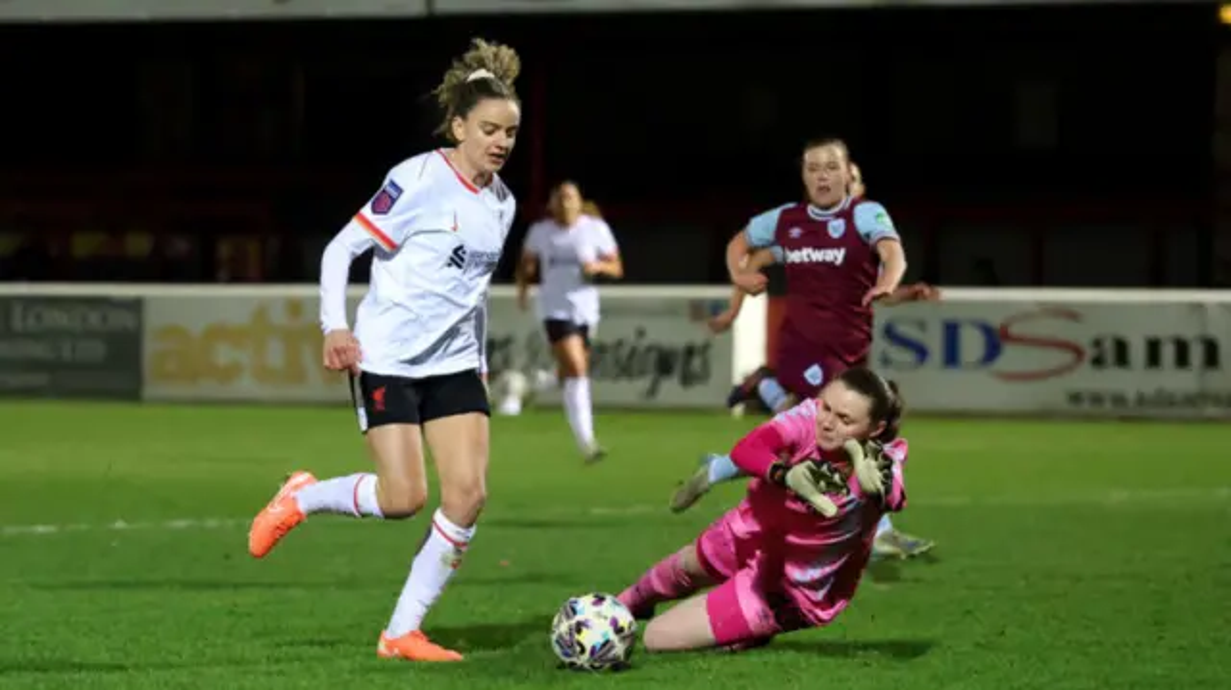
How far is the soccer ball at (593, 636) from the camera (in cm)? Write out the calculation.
Opposite edges: (549, 630), (637, 630)
Physical span ≈ 29.1 cm
Span in pixels = 637 - 549 = 88 px
Focal length ≈ 4850 px
Depth = focal length * physical span / span in pixels = 4850 * 29.1 / 88 = 1603.8 cm
